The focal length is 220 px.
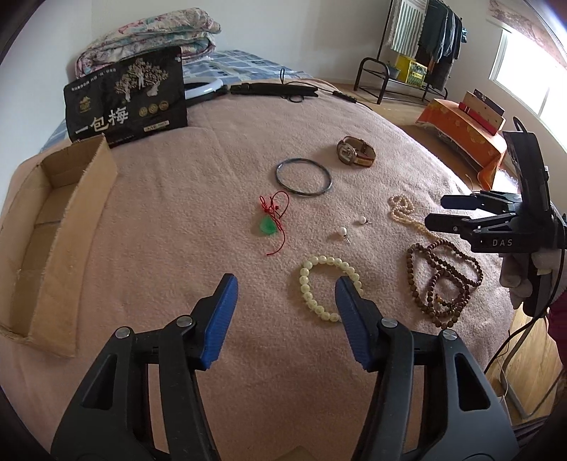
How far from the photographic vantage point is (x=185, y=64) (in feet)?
2.57

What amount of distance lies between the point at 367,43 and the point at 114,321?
2.50 m

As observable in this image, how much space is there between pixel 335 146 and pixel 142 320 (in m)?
0.34

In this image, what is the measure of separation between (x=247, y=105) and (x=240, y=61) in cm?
71.6

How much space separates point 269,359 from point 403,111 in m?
2.13

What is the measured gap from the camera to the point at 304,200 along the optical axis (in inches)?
9.57

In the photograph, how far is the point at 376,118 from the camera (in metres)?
0.44

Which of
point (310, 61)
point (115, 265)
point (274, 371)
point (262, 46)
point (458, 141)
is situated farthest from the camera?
point (310, 61)

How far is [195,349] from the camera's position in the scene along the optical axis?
6.3 centimetres

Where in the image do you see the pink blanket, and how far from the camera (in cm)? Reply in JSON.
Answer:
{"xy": [177, 199], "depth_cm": 22.3}

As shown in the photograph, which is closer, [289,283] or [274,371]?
[274,371]

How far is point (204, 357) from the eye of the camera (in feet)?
0.20

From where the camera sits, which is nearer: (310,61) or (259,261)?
(259,261)

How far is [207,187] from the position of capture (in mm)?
239

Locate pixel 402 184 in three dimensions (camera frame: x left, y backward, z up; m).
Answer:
(-0.177, -0.290, 0.059)

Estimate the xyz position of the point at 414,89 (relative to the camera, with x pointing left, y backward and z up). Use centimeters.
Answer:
(-163.4, -200.9, 169.6)

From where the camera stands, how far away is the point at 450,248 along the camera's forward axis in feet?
0.74

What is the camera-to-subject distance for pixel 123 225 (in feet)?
0.63
